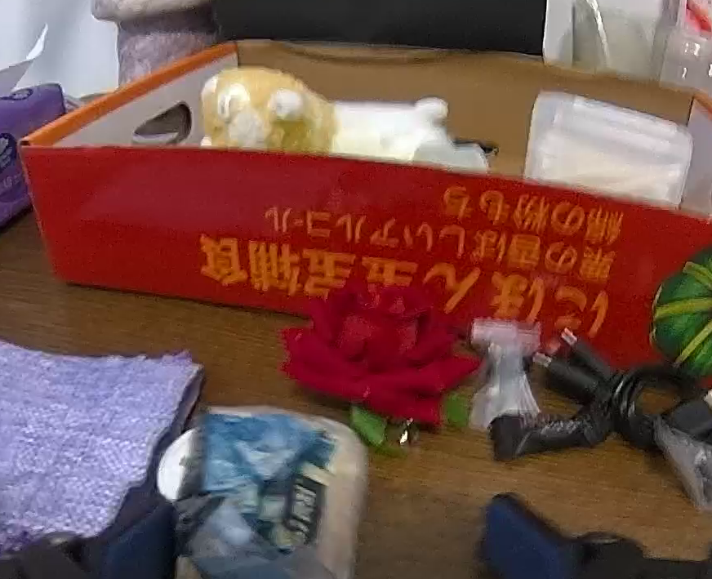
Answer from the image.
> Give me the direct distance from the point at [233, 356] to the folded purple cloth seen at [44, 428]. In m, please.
0.076 metres.
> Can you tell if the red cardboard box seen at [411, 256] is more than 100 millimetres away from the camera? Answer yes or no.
Yes.
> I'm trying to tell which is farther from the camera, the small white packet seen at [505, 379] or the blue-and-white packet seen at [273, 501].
The small white packet.
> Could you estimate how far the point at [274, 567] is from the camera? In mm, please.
107 millimetres.
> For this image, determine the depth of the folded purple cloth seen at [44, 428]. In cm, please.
16.6 centimetres.
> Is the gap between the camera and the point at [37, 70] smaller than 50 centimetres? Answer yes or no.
No.
